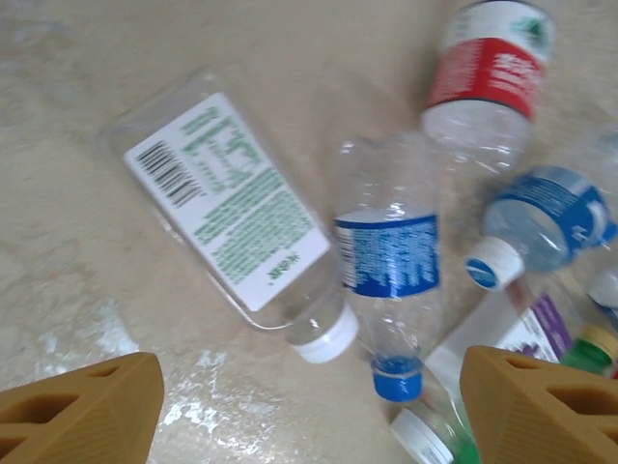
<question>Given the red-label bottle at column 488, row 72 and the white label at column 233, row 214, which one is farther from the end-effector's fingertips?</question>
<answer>red-label bottle</answer>
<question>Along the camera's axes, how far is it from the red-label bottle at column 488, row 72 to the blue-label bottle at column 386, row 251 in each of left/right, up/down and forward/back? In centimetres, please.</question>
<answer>5.9 left, 9.8 down and 1.0 back</answer>
